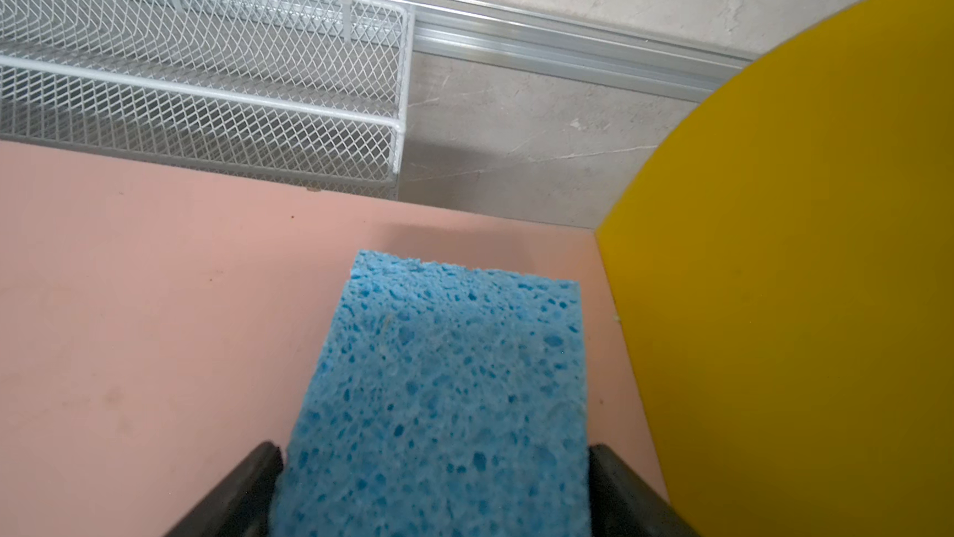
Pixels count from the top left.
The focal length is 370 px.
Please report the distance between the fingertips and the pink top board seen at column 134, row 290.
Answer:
~108 mm
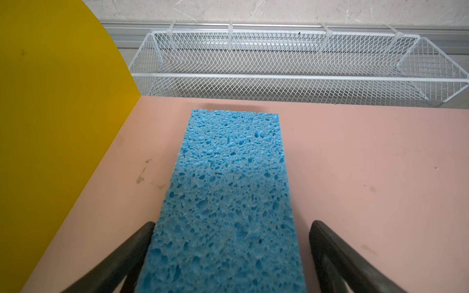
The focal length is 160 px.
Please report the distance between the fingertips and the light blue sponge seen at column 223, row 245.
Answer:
~17 mm
